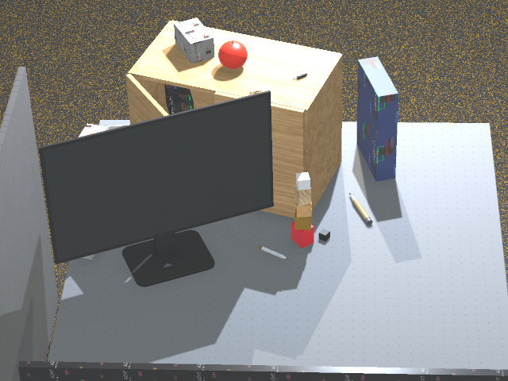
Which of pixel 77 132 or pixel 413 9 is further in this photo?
pixel 413 9

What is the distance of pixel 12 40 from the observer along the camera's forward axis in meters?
6.520

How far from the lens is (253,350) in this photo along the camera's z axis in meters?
3.986

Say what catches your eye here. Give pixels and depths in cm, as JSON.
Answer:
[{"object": "monitor", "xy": [159, 186], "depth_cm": 410.3}, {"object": "block", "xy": [302, 236], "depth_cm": 426.3}]

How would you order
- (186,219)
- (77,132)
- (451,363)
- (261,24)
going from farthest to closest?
(261,24) > (77,132) > (186,219) > (451,363)

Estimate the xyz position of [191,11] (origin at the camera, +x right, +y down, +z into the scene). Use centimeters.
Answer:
(-26.2, -75.3, 666.0)

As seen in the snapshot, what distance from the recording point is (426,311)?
160.63 inches

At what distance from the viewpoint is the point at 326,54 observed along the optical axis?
4.358 metres

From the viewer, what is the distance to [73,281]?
420.9 centimetres

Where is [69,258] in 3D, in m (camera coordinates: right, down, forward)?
(-0.482, 0.177, 4.134)

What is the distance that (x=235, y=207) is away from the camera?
424.3 cm

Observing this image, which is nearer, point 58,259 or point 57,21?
point 58,259

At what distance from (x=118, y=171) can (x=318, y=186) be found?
2.149ft

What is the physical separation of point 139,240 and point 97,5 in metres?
2.720

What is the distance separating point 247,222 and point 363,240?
327 mm

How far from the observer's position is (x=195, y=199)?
4.175 meters

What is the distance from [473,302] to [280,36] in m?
2.605

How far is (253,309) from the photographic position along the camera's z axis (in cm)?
410.3
